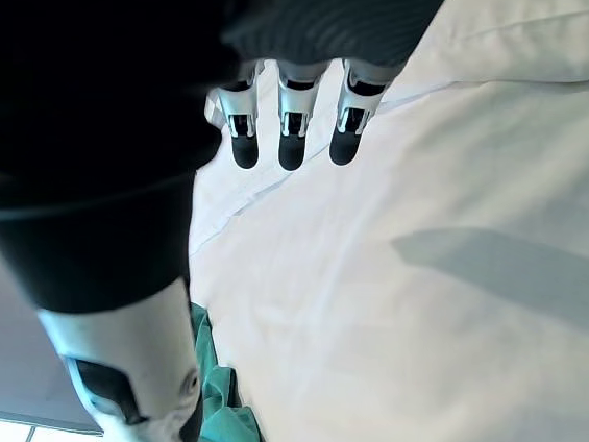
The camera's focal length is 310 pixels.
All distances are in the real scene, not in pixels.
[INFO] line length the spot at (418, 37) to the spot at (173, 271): 0.078 m
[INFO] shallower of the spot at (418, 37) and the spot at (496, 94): The spot at (418, 37)
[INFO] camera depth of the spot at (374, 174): 0.249 m
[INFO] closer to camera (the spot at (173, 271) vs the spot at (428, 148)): The spot at (173, 271)
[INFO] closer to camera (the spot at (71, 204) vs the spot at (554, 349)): The spot at (71, 204)
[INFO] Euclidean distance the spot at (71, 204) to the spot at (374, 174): 0.227 m
